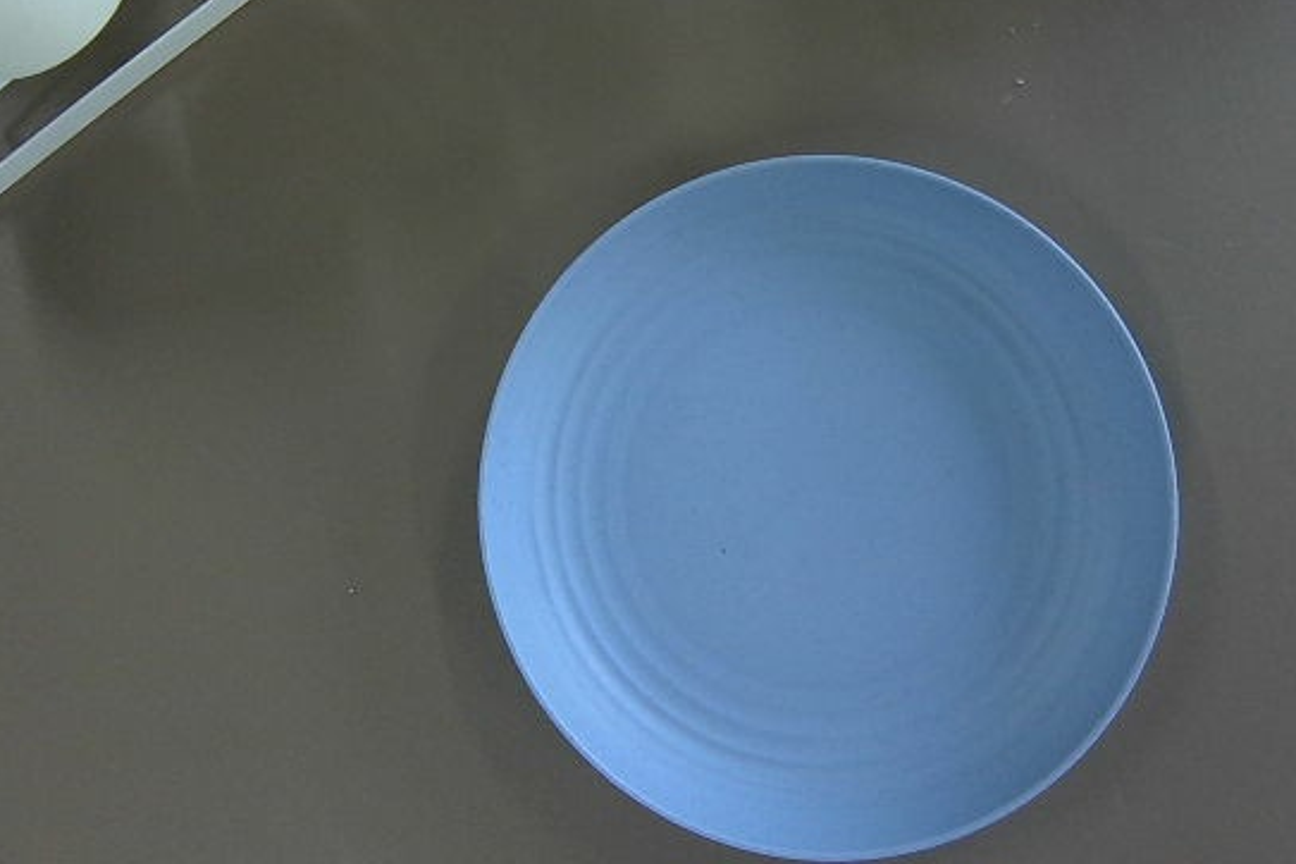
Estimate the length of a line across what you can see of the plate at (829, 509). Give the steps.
Physical size ≈ 22.9 cm
Edges: (578, 257), (1081, 760)
Size in pixels = √((1081 - 578)² + (760 - 257)²) = 711 px
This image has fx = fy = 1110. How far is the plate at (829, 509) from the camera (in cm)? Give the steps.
Depth = focal length · physical size / size in pixels = 1110 · 22.9 / 711 = 35.8 cm
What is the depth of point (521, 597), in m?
0.367
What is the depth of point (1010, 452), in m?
0.382
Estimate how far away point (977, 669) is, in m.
0.375
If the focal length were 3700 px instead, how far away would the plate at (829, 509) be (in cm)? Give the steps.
Depth = focal length · physical size / size in pixels = 3700 · 22.9 / 711 = 119.2 cm
